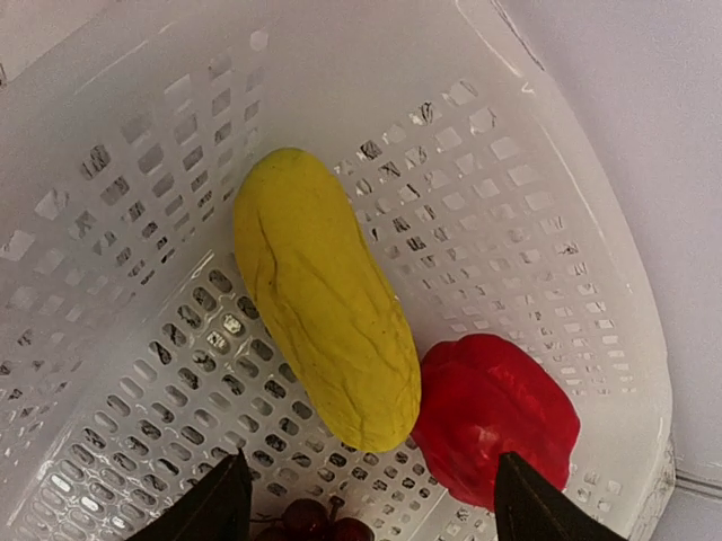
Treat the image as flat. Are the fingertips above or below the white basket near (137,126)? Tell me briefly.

In the image, the fingertips are below the white basket near (137,126).

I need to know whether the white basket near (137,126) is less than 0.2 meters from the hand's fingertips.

Yes.

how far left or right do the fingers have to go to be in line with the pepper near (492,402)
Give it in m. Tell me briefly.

Something like 0.050 meters right.

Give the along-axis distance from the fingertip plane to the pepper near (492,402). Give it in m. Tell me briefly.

0.049 meters along the approach axis.

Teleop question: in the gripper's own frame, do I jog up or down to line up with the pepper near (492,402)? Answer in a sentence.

You'd move down.

